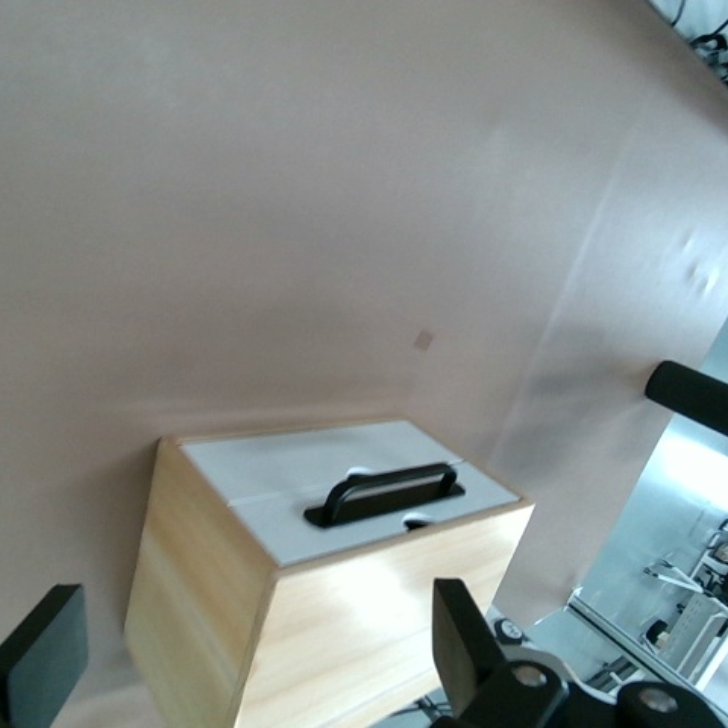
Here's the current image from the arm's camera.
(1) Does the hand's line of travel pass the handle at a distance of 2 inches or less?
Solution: No.
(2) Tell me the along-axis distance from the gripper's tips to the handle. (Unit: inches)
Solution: 13.9 inches.
